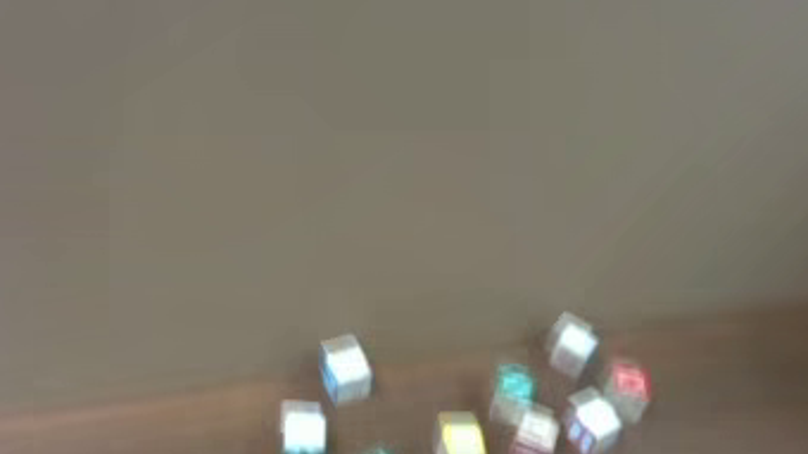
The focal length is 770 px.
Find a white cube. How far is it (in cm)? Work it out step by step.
Pixel: (343, 357)
Edges: (337, 339), (352, 399)
Span in the image = √((352 − 337)² + (399 − 339)²) = 62 px
Actual span ≈ 5.4 cm
Distance from the camera = focal length × actual span ÷ span in the image = 770 × 5.4 ÷ 62 = 67.1 cm
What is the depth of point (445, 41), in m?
0.494
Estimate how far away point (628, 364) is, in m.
0.721
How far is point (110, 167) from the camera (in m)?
0.479
